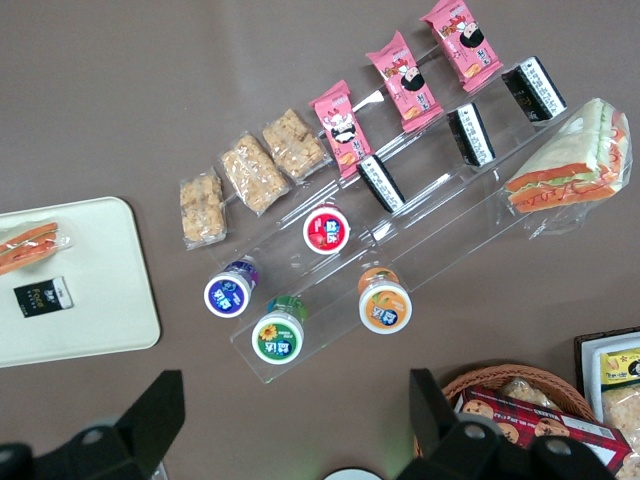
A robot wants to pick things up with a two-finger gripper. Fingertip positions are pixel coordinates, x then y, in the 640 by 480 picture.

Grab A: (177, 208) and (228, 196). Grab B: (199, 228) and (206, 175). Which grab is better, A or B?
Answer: A

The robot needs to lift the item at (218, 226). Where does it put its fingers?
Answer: [[178, 213], [229, 204]]

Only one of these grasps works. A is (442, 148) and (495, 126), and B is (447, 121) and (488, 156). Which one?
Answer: A

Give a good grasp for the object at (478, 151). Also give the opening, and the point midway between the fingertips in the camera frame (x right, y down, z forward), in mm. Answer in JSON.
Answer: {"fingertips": [[444, 154], [492, 123]], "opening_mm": 69, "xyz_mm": [182, -128, 484]}

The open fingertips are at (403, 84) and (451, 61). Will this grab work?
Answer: No

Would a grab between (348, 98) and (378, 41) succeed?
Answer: No

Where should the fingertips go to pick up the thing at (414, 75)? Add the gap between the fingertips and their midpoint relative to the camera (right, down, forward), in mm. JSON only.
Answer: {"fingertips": [[376, 93], [423, 70]], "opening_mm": 73, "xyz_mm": [108, -226, 548]}

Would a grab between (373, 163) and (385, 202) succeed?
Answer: No

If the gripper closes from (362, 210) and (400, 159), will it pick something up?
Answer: Yes

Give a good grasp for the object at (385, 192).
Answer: [[362, 194], [396, 171]]

